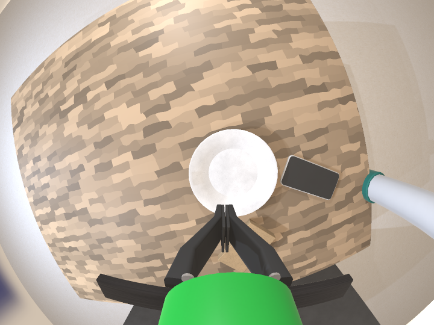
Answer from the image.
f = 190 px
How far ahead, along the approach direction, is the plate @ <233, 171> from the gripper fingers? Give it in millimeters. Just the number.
261
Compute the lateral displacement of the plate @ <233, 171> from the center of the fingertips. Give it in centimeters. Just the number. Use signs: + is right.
+2.8
